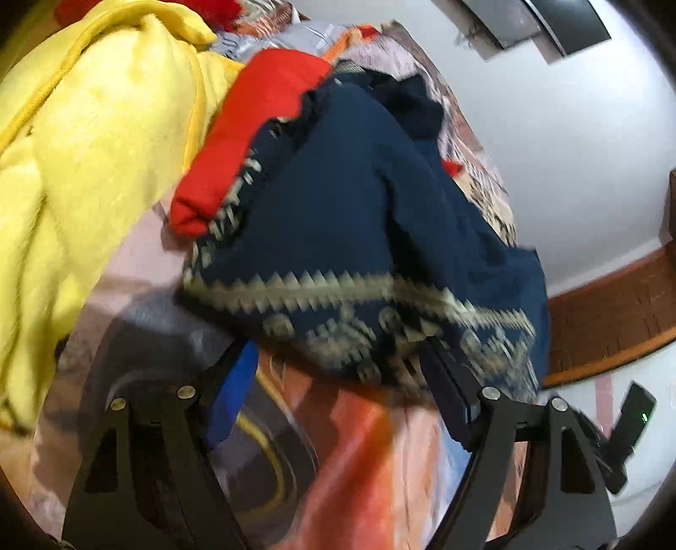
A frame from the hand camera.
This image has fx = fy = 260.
Depth estimate for point (x=283, y=377), please. Answer in a sentence.
=> The estimated depth of point (x=283, y=377) from the camera is 12.9 centimetres.
Compute the depth of point (x=167, y=279) in camera coordinates. Answer in a sentence.
=> From where the picture was taken, point (x=167, y=279) is about 9.3 centimetres away.
What is the depth value of point (x=374, y=199)? Tell me briefly.
=> Point (x=374, y=199) appears at a camera distance of 11.2 centimetres.
Can you tell me which is farther away, point (x=502, y=191) or point (x=200, y=398)? Answer in a sentence.
=> In terms of distance to the camera, between point (x=502, y=191) and point (x=200, y=398) the larger belongs to point (x=502, y=191).
distance from camera to point (x=186, y=141)? Tell me briefly.
=> Measured from the camera, point (x=186, y=141) is 12.1 centimetres away.
Let me check the distance from point (x=313, y=460) to point (x=374, y=199). Answer in a sentence.
=> A straight line from point (x=313, y=460) to point (x=374, y=199) would be 14.1 centimetres long.
